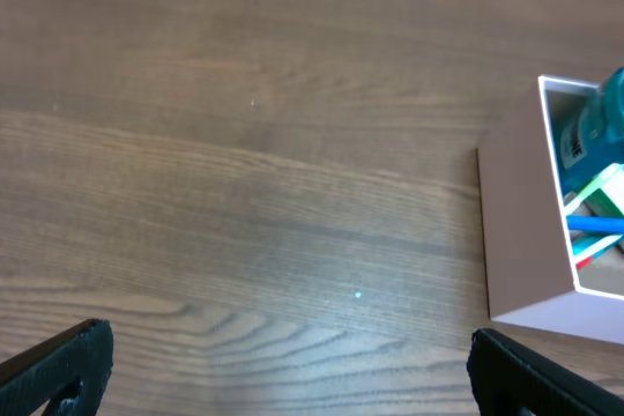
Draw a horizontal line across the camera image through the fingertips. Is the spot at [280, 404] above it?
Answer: No.
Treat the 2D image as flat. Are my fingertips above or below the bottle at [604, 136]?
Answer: Below.
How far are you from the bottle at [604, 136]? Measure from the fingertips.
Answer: 30.0cm.
